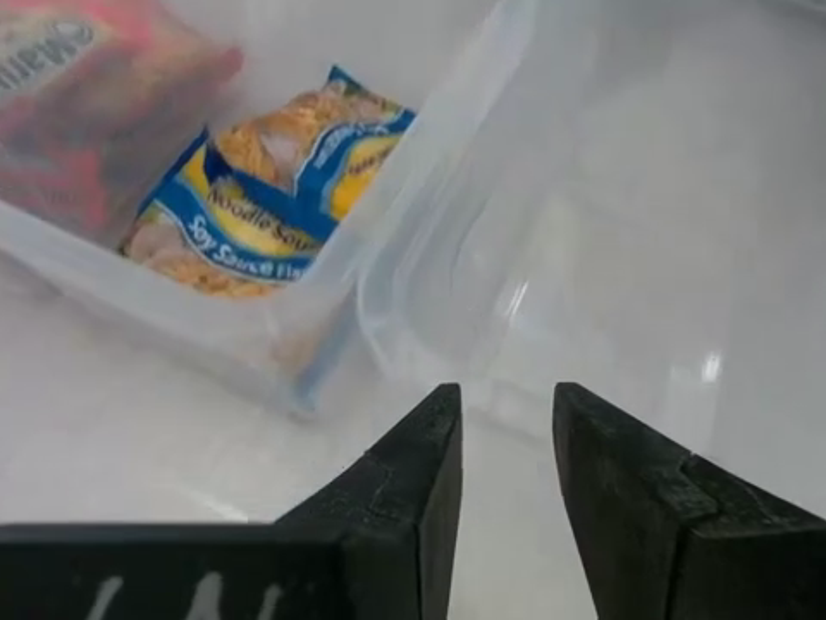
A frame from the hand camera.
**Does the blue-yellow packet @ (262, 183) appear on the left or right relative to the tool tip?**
left

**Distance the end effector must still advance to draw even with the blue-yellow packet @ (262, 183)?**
roughly 20 cm

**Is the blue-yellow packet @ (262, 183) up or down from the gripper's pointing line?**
up

